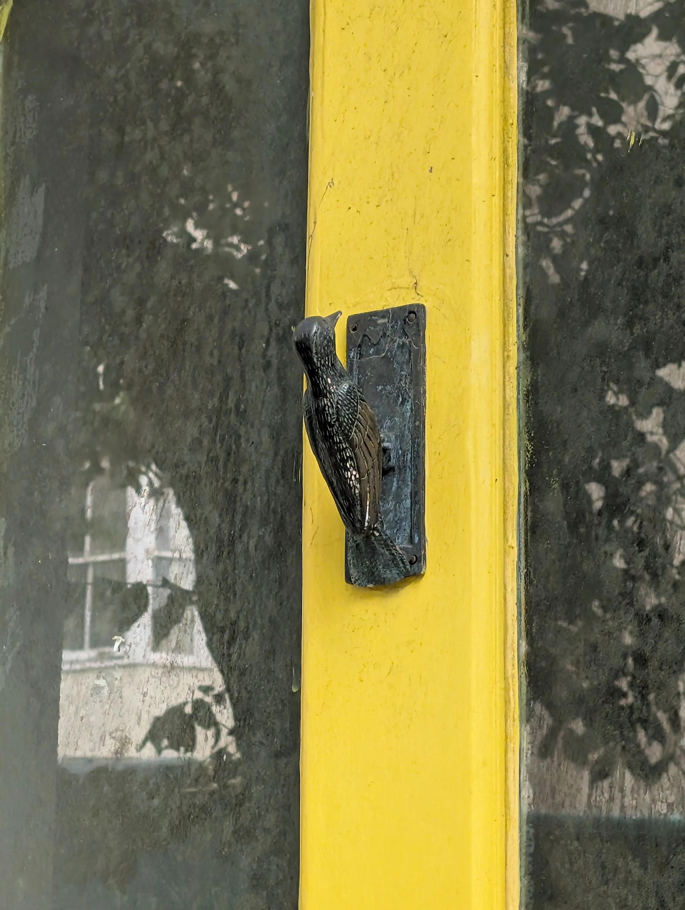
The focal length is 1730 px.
> Please work out how wide the bronze bird figurine at column 347, row 451 is.
3.4 cm.
> Measure longest side of the bronze bird figurine at column 347, row 451.
14.4 cm.
> Whats the length of the metal backplate at column 395, row 415
14.6 cm.
> Can you measure the metal backplate at column 395, row 415 to the bronze bird figurine at column 347, row 451?
6.2 cm.
